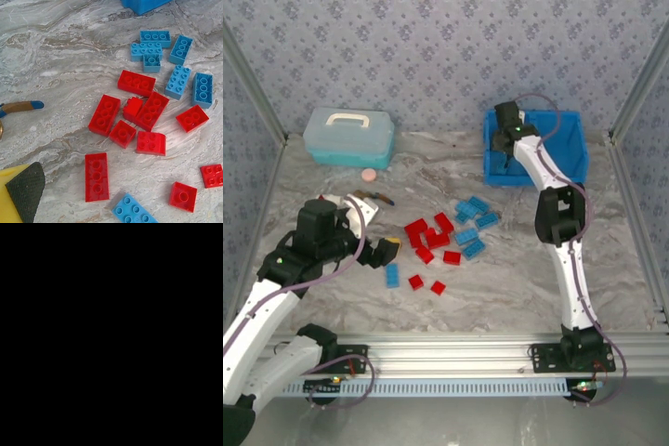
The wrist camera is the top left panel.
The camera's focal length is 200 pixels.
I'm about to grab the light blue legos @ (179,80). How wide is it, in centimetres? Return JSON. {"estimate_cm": 3}
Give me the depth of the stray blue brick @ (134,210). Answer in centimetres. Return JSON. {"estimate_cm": 27}
